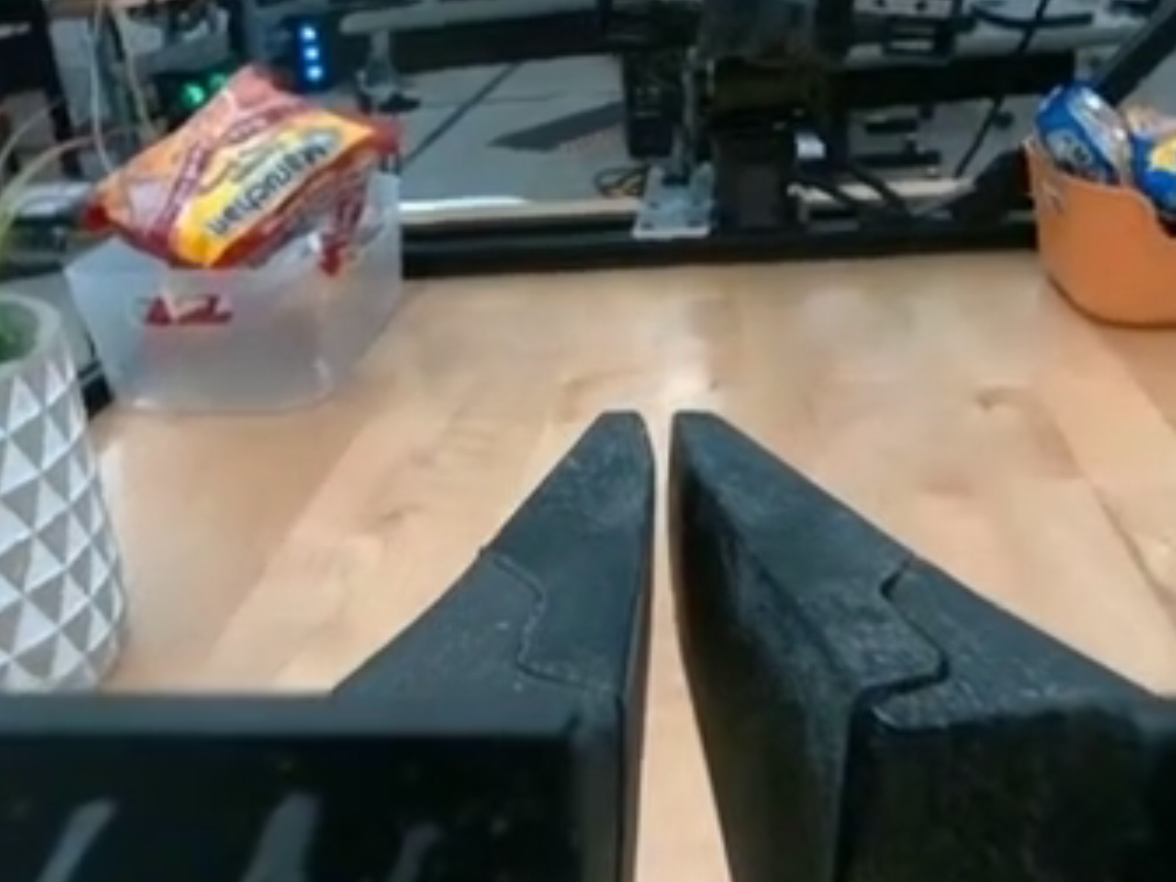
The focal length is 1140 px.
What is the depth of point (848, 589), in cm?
7.0
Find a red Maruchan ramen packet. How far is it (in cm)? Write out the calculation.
Location: (250, 180)
Edges: (159, 141), (351, 226)
Span in the image = √((351 - 159)² + (226 - 141)²) = 210 px
Physical span ≈ 11.7 cm
Depth = focal length · physical span / span in the image = 1140 · 11.7 / 210 = 63.5 cm
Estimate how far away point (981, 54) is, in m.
1.116
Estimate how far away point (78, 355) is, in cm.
62.2
